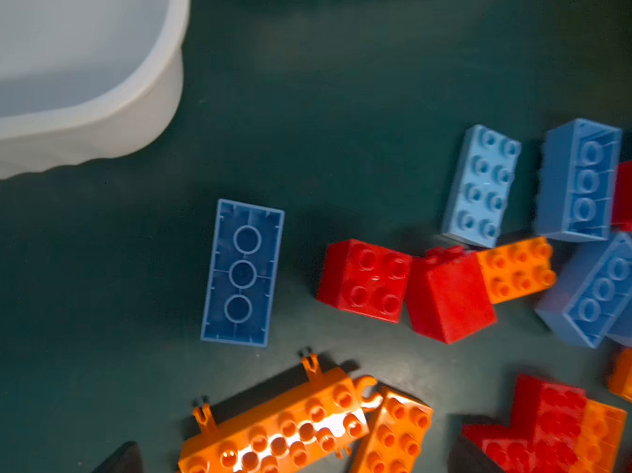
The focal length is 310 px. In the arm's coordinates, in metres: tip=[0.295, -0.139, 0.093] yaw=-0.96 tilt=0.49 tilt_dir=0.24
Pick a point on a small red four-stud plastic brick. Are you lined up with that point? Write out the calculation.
Small red four-stud plastic brick: pixel (363, 286)
Where the gripper would land: (266, 355)
Offset right in the picture ≈ 0.041 m
Offset up in the picture ≈ 0.040 m
Picture right, in the arm's axes = (cos(yaw), sin(yaw)) = (cos(-0.96), sin(-0.96)) = (0.574, -0.819)
Picture up, in the arm's axes = (-sin(yaw), cos(yaw)) = (0.819, 0.574)
Move = offset right × picture right + offset up × picture up = 0.041 × (0.574, -0.819) + 0.040 × (0.819, 0.574) = (0.056, -0.011) m
Goal = tip + move = (0.295, -0.139) + (0.056, -0.011) = (0.351, -0.150) m
Length of the move = √(0.056² + (-0.011)²) = 0.057 m
Lined up (within 0.02 m)? 0.057 ≥ 0.02, so no
